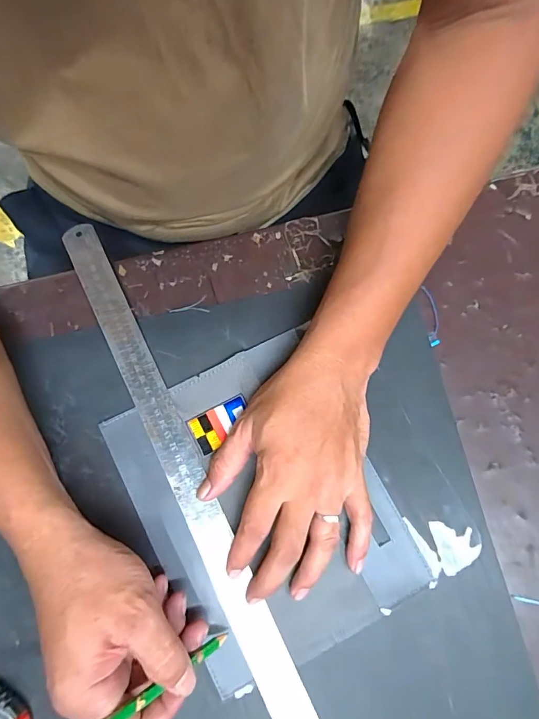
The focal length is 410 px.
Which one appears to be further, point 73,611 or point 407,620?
point 407,620

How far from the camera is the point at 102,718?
19.7 cm

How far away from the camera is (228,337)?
1.114 feet

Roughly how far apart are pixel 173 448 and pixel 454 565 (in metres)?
0.23

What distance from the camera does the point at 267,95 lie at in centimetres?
27.2

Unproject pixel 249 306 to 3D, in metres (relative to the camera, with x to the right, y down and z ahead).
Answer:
(-0.019, -0.043, 0.353)

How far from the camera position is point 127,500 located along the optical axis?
29.8 centimetres

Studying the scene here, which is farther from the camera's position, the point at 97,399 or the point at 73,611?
the point at 97,399

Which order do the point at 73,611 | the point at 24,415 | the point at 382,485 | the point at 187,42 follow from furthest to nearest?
1. the point at 382,485
2. the point at 24,415
3. the point at 187,42
4. the point at 73,611

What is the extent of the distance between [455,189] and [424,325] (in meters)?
0.10

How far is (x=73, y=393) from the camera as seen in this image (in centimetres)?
32.2

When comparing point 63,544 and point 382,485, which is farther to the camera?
point 382,485

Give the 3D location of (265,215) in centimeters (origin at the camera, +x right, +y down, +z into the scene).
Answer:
(-0.7, -14.3, 43.5)

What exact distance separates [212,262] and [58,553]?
252 mm

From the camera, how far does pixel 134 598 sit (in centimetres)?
22.2

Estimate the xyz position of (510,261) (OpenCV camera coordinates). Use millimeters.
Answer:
(204, -81, 371)

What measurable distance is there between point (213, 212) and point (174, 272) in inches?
2.38

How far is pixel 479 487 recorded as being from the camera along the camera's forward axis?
0.32m

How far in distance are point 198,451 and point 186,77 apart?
9.69 inches

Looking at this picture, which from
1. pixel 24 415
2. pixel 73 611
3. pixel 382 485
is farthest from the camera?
pixel 382 485

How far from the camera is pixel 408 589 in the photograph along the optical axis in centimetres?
28.8

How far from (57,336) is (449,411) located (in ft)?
1.07

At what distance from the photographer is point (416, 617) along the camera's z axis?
0.28 metres
